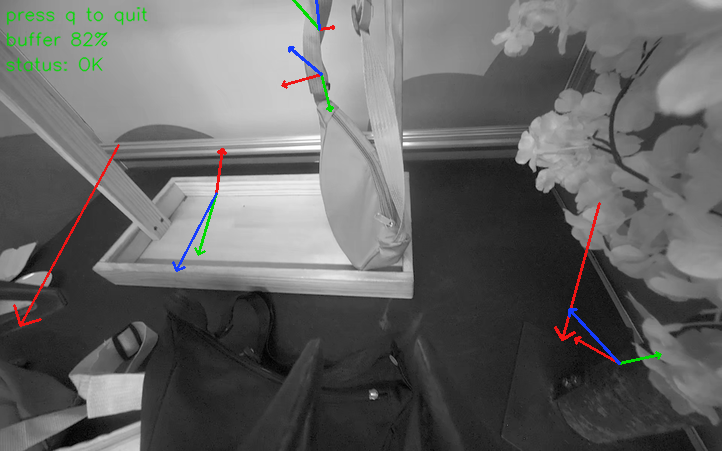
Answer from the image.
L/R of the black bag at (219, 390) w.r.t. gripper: left
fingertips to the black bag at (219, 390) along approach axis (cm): 12.6
